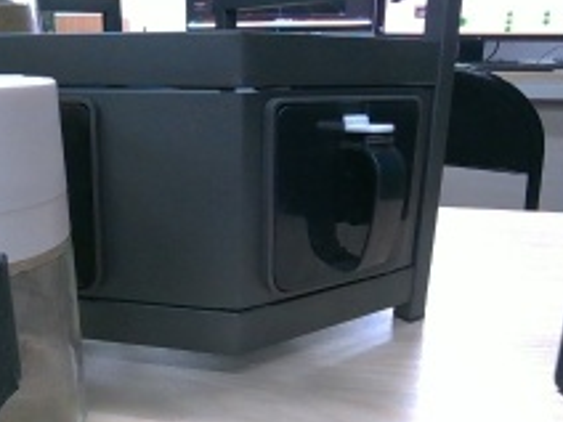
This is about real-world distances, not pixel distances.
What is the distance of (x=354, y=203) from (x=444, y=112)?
75mm

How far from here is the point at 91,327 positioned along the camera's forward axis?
10.02 inches

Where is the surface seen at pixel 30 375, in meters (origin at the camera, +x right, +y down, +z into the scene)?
(-0.077, 0.050, 0.168)

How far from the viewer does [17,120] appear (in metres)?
0.151

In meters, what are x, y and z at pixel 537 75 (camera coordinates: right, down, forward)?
(0.672, -0.356, 1.604)

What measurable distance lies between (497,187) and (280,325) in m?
1.181

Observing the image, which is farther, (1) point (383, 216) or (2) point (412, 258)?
(2) point (412, 258)

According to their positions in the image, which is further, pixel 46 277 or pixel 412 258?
pixel 412 258

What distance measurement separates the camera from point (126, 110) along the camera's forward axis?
0.228 meters

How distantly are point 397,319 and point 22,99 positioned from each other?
0.231m

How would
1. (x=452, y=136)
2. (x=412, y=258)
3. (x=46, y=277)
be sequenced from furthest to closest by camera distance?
1. (x=452, y=136)
2. (x=412, y=258)
3. (x=46, y=277)

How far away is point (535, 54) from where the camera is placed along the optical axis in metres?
1.900

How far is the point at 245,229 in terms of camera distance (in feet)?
0.762

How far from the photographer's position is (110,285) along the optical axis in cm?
24.9

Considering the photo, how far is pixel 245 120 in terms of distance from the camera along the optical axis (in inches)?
8.74

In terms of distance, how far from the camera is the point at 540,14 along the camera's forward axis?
1796 mm

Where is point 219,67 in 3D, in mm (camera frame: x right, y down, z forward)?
(-24, -54, 220)

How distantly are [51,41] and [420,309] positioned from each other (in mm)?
225

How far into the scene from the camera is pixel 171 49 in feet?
0.726

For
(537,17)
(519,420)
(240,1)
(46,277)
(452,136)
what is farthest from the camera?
(537,17)

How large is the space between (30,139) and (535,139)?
96.1cm

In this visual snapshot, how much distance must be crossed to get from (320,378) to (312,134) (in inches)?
4.25
